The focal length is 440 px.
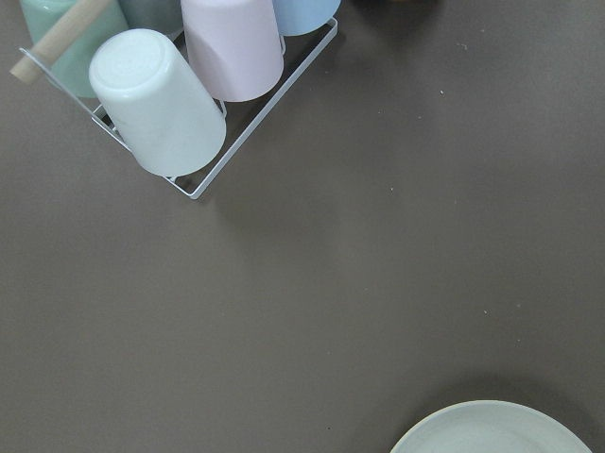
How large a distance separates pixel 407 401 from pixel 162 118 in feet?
0.993

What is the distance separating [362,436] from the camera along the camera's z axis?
0.377m

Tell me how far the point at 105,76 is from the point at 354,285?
25.7 cm

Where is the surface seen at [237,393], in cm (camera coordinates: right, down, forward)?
(-5.7, 14.5, 38.7)

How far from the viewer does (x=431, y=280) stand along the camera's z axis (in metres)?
0.399

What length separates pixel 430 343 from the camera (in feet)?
1.276

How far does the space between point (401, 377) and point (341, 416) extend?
0.062m

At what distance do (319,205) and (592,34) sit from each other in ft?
1.064

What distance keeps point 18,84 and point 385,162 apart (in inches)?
15.04

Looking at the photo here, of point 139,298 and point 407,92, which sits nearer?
point 139,298

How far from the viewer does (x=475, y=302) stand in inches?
15.51

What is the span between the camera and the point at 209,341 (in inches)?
15.59

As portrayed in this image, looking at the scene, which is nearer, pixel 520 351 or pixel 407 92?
pixel 520 351

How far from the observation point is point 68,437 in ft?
1.263

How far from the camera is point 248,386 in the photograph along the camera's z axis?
38.8 centimetres

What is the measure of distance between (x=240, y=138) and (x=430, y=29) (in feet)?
0.729

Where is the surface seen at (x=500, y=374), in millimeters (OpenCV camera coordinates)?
(172, 127, 383)

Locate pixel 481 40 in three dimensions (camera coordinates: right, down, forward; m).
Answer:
(0.179, -0.190, 0.440)

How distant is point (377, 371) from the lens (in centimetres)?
38.6

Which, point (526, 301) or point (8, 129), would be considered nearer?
point (526, 301)

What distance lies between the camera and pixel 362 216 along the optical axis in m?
0.412
